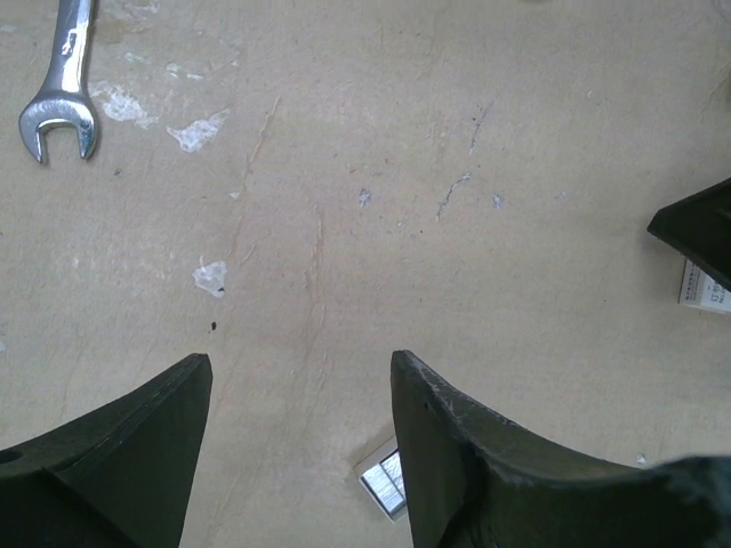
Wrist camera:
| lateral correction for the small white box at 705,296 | right: 20.8 centimetres |
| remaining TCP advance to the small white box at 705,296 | 8.5 centimetres |
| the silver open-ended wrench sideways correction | left: 11.5 centimetres |
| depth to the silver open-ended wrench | 22.2 centimetres |
